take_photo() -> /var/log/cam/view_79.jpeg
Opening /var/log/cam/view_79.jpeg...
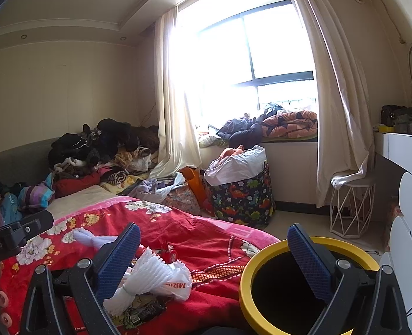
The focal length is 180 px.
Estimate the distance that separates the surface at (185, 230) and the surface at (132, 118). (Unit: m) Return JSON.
{"value_m": 2.57}
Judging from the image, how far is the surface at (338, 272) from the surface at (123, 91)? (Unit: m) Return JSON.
{"value_m": 3.04}
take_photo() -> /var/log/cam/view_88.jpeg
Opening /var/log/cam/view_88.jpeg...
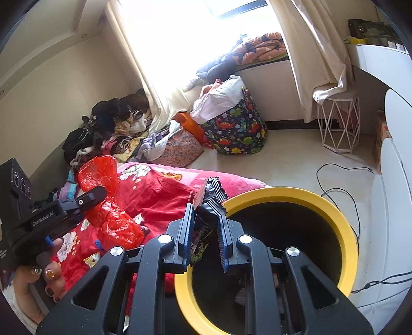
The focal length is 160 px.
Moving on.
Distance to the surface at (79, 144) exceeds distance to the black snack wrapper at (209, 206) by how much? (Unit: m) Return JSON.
{"value_m": 1.30}
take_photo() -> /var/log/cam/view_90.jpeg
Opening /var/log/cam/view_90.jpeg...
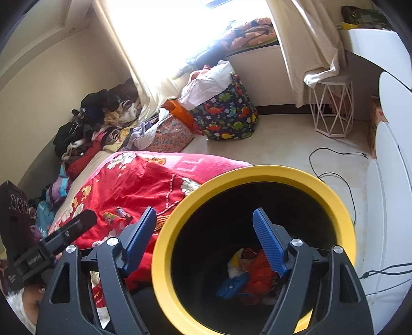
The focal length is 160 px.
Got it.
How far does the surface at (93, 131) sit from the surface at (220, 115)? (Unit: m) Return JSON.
{"value_m": 1.41}
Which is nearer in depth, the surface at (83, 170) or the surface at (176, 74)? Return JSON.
{"value": "surface at (83, 170)"}
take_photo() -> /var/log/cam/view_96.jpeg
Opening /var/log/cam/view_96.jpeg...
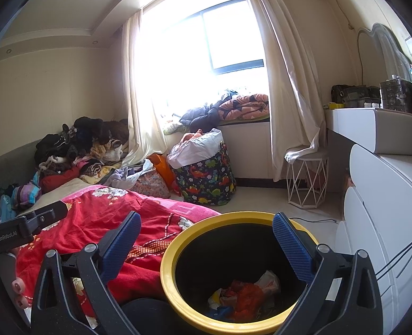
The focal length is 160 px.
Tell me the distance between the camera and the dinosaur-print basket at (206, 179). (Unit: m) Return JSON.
{"value_m": 1.29}
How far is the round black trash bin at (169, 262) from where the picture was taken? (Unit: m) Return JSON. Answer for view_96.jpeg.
{"value_m": 0.23}
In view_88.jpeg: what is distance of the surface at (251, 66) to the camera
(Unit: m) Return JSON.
{"value_m": 1.08}
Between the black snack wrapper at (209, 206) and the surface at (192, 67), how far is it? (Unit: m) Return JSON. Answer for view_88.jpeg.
{"value_m": 2.05}
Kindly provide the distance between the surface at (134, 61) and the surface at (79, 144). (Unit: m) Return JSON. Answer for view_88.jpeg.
{"value_m": 1.17}
